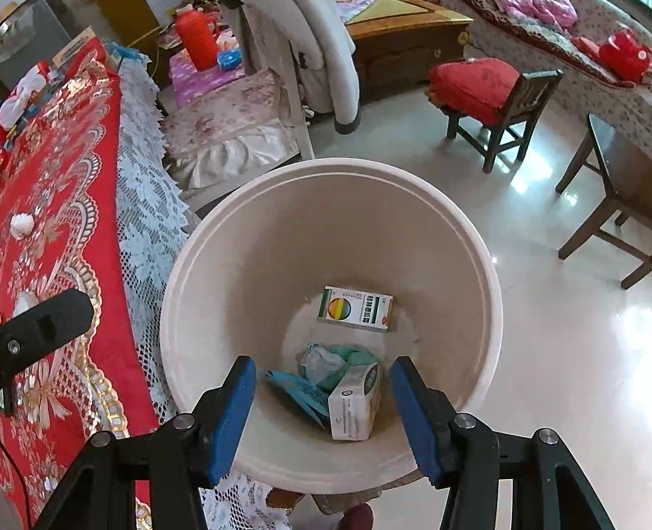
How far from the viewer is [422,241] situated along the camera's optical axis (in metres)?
0.262

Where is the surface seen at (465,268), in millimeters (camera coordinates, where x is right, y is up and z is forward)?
(108, -2, 214)

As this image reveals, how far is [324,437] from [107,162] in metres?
0.429

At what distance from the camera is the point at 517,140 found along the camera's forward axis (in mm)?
983

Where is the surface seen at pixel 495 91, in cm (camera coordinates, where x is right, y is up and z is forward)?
(59.0, 61.8, 78.5)

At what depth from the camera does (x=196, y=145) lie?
68.6 centimetres

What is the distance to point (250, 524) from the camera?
171mm

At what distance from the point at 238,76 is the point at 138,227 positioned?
2.905 feet

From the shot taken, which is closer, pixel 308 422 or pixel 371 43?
pixel 308 422

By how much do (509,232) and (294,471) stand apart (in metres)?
1.083

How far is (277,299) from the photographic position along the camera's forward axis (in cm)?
39.6

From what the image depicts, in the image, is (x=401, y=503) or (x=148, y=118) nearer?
(x=148, y=118)

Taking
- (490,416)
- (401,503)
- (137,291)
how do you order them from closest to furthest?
(137,291) < (401,503) < (490,416)

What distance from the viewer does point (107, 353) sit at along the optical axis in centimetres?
17.4

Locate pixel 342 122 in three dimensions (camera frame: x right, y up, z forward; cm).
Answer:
(4.3, 35.6, 68.0)

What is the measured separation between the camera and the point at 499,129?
0.845m

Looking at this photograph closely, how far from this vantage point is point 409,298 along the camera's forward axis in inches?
14.90

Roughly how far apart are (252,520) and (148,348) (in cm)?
17.5

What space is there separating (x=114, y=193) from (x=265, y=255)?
0.666 feet

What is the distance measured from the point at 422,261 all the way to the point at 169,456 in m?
0.269

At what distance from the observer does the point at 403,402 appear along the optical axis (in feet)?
0.305

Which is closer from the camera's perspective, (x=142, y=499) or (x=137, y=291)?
(x=142, y=499)

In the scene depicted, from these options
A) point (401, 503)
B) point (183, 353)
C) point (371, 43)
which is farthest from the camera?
point (371, 43)
